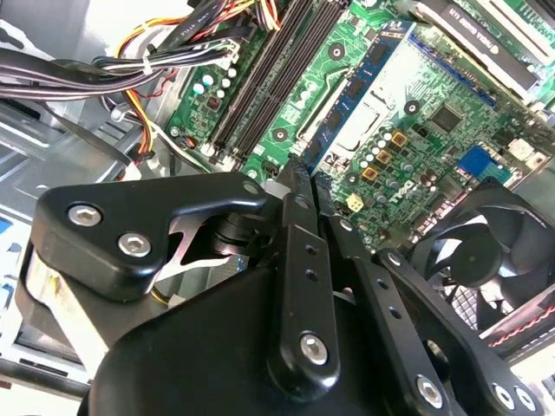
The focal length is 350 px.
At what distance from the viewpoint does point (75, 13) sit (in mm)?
249

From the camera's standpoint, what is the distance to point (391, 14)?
0.766 ft

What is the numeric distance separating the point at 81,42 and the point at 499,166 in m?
0.336

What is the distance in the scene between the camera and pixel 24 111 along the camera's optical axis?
10.74 inches

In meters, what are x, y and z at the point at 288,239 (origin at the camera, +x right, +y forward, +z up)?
(0.003, 0.093, -0.009)

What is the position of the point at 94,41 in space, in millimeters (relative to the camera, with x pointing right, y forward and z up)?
(-138, 259, 126)

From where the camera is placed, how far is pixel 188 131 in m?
0.277

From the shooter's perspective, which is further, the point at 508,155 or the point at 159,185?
the point at 508,155

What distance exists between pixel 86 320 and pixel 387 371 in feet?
0.197

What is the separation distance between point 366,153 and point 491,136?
0.337ft

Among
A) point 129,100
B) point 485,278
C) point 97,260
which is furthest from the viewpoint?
point 129,100

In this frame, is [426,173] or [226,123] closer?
[226,123]

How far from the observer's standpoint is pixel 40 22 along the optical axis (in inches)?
9.88

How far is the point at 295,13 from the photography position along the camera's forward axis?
0.749 feet

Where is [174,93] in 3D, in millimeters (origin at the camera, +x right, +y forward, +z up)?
(-79, 268, 88)

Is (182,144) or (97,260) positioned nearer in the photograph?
(97,260)

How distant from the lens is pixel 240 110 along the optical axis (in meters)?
0.263

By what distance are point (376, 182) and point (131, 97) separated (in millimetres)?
209

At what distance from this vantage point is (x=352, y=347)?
0.250 feet

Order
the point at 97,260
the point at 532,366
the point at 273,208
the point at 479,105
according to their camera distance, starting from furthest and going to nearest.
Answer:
the point at 479,105, the point at 532,366, the point at 273,208, the point at 97,260

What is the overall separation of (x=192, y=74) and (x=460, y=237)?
0.229 meters

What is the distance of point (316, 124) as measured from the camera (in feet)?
0.883

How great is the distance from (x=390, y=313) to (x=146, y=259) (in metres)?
0.059
